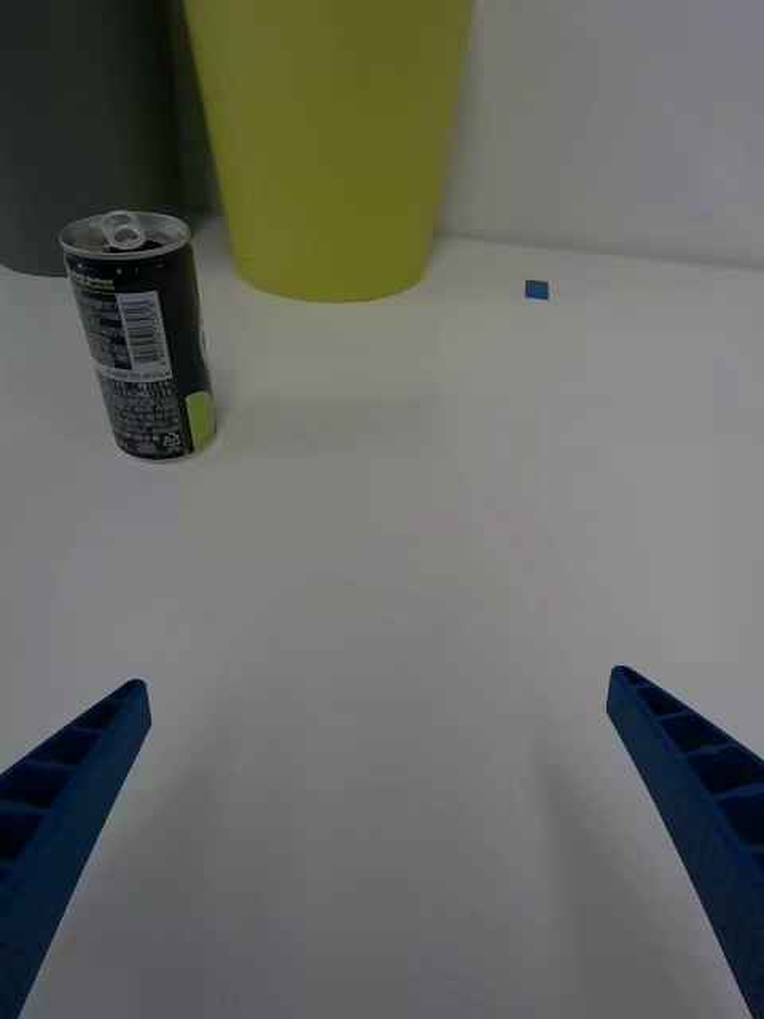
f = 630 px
Question: Check which of the can located at (142, 343) and the light green bin located at (327, 145) is farther from the camera.
Answer: the light green bin

Question: Teleop here, how wide is the can located at (142, 343) so I can set the jaws (cm)?
Answer: ~5 cm

Question: Along whichever side is longest, how long is the can located at (142, 343) (cm)?
Answer: ~11 cm

